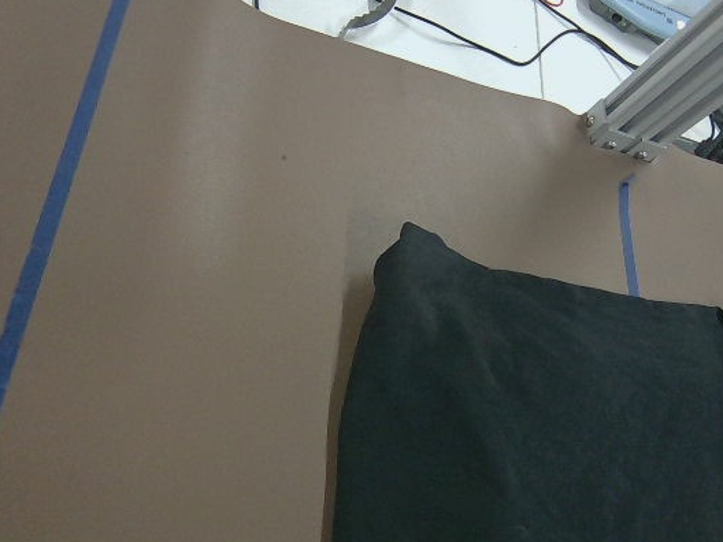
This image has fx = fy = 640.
Pick the nearer of the surface at (551,385) and the surface at (410,58).
=> surface at (551,385)
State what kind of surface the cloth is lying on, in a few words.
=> A flat, brown tabletop
If you measured from the camera, would the surface at (199,498) or the aluminium post at (689,66) be closer?
=> surface at (199,498)
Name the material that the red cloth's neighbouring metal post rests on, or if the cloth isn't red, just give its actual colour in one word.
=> Black
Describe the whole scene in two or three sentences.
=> A dark cloth is spread over the lower right of a flat brown surface marked with strips of blue tape. A silvery metal post stands at the upper right. Beyond the edge of the brown surface, black cables and a pale blue device lie on a white tiled area.
